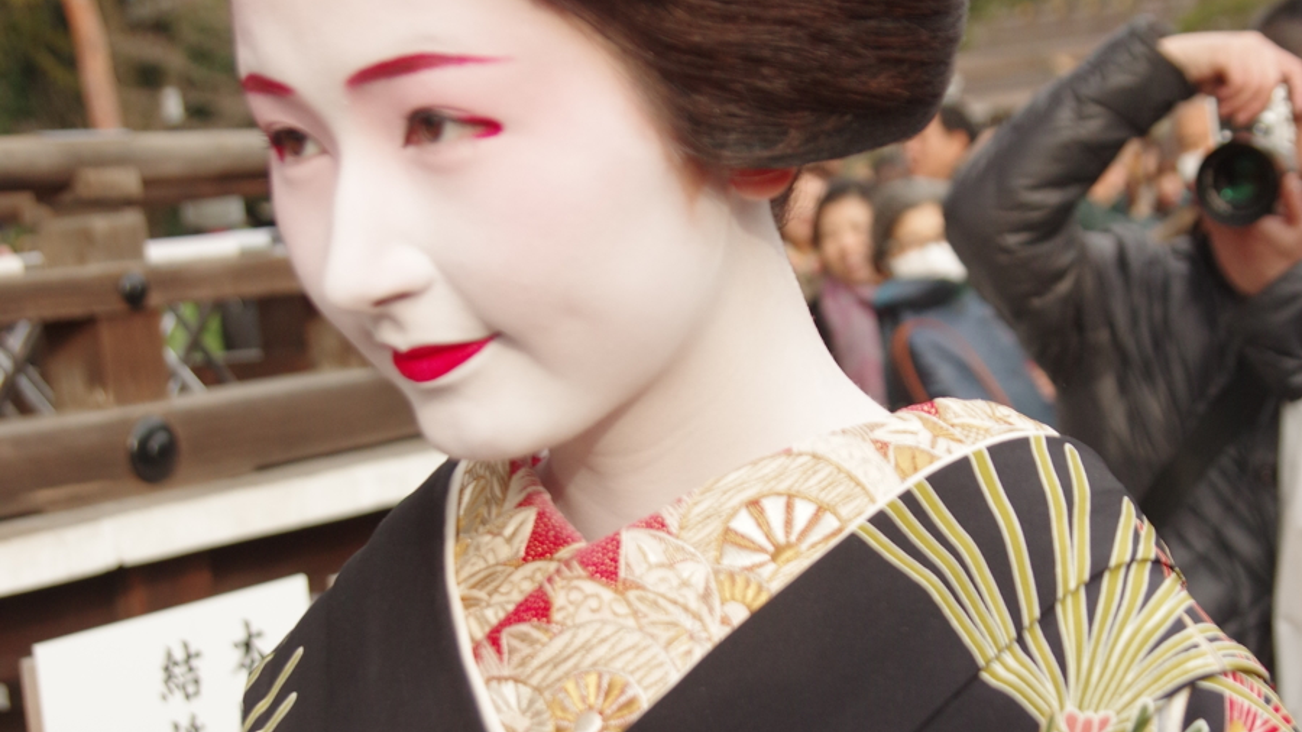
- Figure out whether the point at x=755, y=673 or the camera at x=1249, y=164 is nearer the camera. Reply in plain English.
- The point at x=755, y=673, it seems.
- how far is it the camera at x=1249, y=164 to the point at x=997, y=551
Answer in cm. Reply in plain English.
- I get 84.2 centimeters.
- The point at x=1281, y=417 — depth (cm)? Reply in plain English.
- Around 178.9 centimeters.
